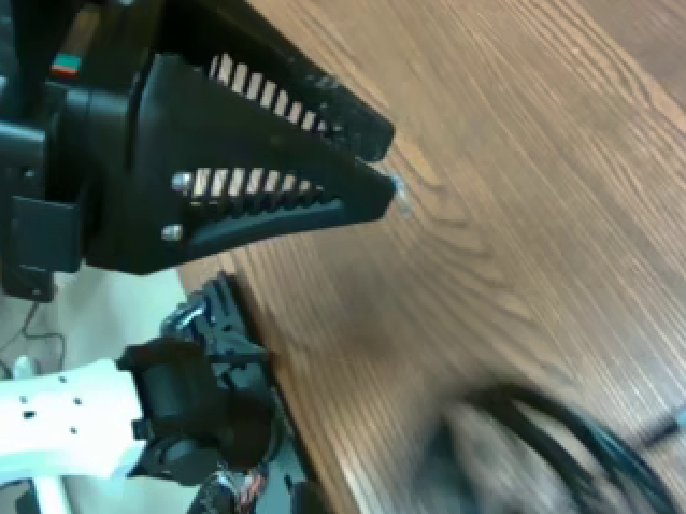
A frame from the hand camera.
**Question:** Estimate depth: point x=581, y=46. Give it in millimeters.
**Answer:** about 544 millimeters

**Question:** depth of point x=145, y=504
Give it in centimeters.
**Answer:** about 165.6 centimeters

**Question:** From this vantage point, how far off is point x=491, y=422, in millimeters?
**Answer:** about 497 millimeters

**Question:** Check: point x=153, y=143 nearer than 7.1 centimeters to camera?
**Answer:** no

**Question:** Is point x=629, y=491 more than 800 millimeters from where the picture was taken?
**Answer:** no

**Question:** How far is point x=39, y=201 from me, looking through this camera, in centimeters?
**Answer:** about 15.6 centimeters

